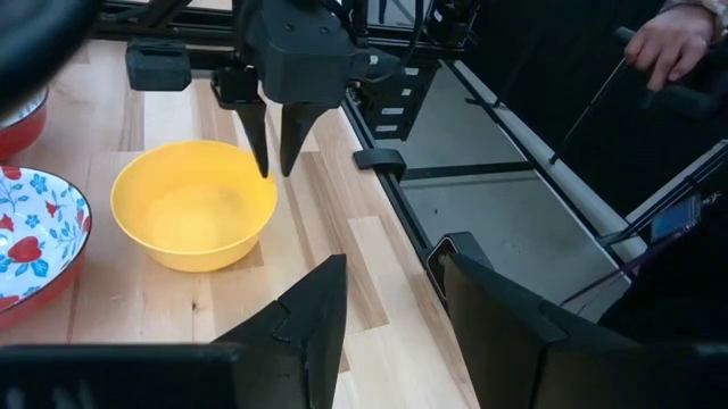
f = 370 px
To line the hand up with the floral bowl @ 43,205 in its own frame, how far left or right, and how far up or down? 9.5 in to the left, 1.2 in down
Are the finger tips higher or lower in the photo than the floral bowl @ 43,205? lower
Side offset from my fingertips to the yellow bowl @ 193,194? 6.6 in to the left
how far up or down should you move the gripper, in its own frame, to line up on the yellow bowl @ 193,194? 1.9 in down
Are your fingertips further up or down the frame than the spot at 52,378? up
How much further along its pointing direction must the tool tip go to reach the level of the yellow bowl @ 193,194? approx. 8.7 in
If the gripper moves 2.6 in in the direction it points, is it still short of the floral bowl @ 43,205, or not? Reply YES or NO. YES
